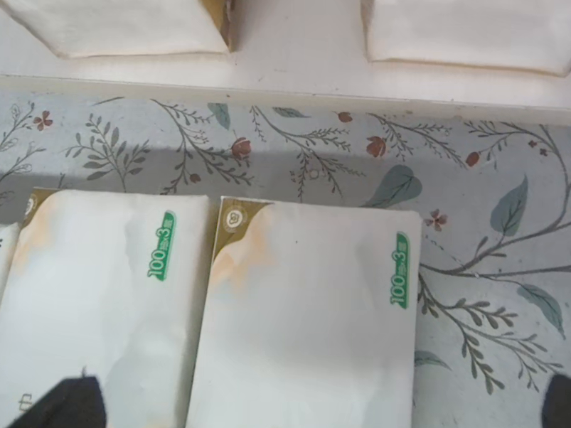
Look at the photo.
Give the depth of the point at column 345, row 241 relative to the camera. Answer in inches.
=> 7.9 in.
Give the depth of the point at column 60, row 308 relative to the camera. Answer in inches.
=> 8.5 in.
Give the depth of the point at column 375, row 167 relative to the camera. Answer in inches.
=> 10.4 in.
